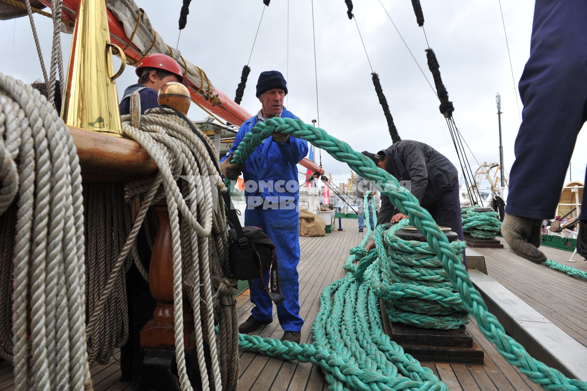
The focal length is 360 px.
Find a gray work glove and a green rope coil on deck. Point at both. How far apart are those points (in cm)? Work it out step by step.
Gray work glove: at (523, 236), depth ≈ 119.8 cm
Green rope coil on deck: at (422, 281), depth ≈ 206.1 cm
Gap in the image plane ≈ 35.1 cm
Depth gap = 206.1 − 119.8 = 86.3 cm
Straight-line distance = √(gap in the image plane² + depth gap²) = √(35.1² + 86.3²) = 93.2 cm
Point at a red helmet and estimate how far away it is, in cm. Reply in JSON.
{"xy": [162, 65], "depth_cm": 218.0}
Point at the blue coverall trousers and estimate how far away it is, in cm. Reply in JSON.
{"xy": [286, 264], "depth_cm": 227.7}
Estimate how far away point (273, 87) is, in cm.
241.2
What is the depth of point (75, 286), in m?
0.92
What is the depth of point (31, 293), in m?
0.88
